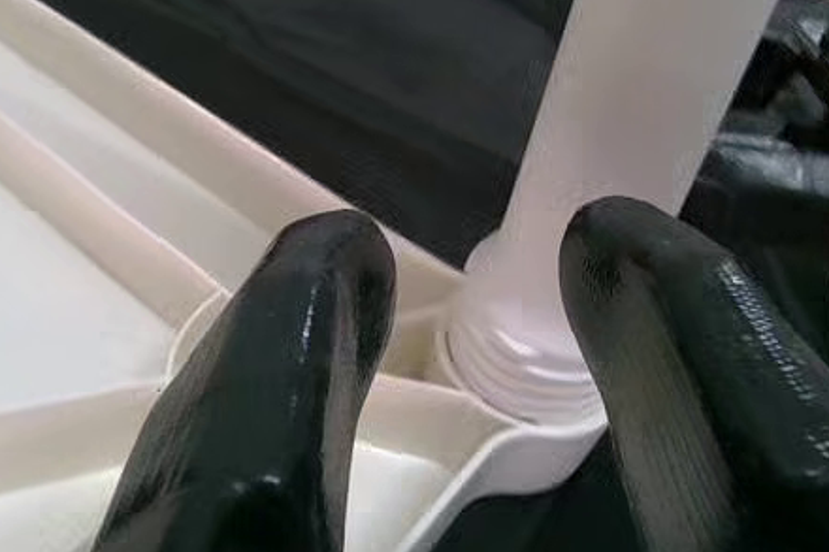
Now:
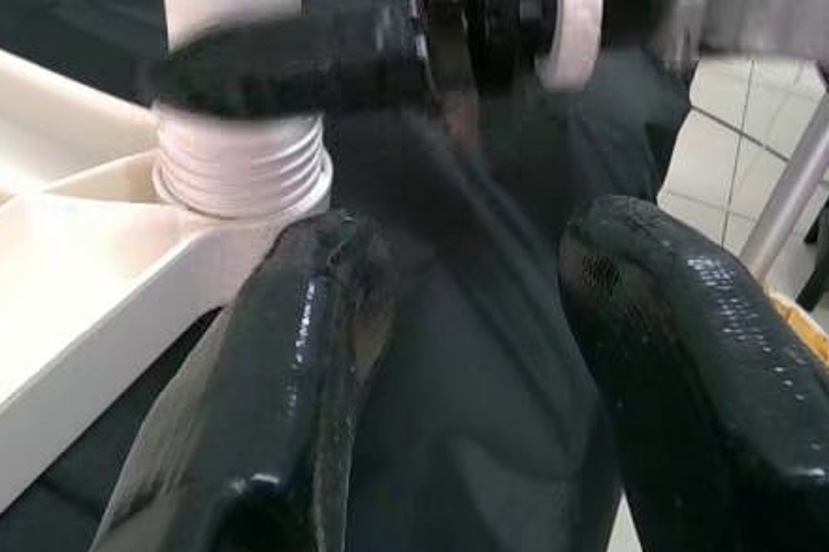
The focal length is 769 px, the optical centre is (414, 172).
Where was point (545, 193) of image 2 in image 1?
hidden
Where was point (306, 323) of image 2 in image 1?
on the gripper
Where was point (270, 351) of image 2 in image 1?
on the gripper
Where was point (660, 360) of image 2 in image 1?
on the gripper
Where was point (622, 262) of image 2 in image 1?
on the gripper
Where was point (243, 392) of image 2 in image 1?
on the gripper
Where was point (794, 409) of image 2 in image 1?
on the gripper
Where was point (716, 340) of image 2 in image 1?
on the gripper
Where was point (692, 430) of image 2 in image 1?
on the gripper
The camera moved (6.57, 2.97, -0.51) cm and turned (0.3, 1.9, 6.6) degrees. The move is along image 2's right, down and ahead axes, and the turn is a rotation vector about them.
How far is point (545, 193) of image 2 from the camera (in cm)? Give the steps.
Match in image 1: hidden, so can't triangulate
Depth by eye ≈ 31.4 cm
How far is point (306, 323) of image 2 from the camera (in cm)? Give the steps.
Match in image 1: it moves with the camera, so can't triangulate
Depth by eye ≈ 6.9 cm
